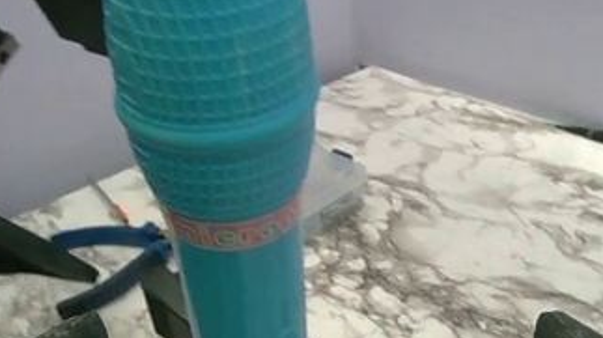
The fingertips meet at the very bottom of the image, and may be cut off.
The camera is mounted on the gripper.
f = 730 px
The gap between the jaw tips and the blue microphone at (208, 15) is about 6.4 cm.
